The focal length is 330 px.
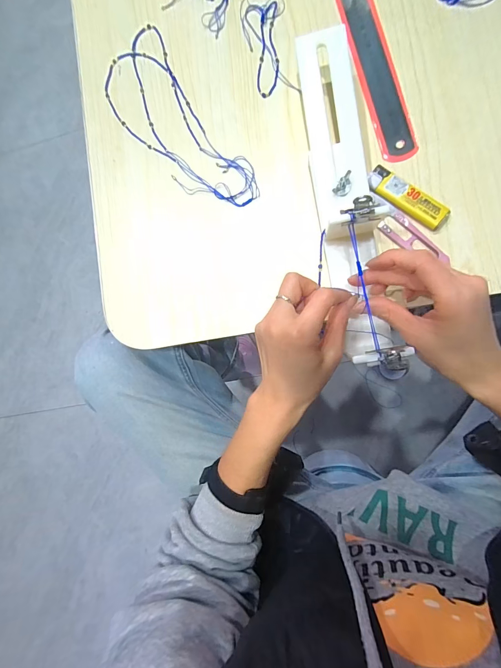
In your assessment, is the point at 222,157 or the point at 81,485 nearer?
the point at 222,157

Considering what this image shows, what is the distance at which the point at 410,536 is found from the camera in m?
0.349

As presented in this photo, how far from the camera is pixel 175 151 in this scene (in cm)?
36.2

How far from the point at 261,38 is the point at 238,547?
0.529 m

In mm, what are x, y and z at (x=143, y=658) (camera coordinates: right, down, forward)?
(-71, 214, 215)

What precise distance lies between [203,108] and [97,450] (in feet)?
2.769

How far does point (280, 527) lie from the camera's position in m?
0.378

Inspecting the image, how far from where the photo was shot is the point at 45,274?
945 mm

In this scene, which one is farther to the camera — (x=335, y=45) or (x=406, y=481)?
(x=406, y=481)

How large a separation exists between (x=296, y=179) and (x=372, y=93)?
0.116 m

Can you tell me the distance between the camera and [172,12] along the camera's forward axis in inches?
14.67

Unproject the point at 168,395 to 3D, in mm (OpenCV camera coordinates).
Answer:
(-103, 77, 409)

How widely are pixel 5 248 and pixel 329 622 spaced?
117.7 cm

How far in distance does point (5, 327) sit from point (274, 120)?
995mm

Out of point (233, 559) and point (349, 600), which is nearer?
point (349, 600)

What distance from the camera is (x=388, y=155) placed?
323 millimetres

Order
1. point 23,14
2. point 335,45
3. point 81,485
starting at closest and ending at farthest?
point 335,45 < point 81,485 < point 23,14

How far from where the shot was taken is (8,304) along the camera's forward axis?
96.5 centimetres

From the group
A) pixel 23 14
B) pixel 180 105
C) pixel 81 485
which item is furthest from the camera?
pixel 23 14

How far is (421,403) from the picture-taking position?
0.742 meters

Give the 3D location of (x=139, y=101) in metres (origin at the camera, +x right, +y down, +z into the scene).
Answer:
(-0.127, -0.266, 0.374)

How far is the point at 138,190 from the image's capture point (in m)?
0.368

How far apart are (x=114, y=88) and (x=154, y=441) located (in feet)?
1.376
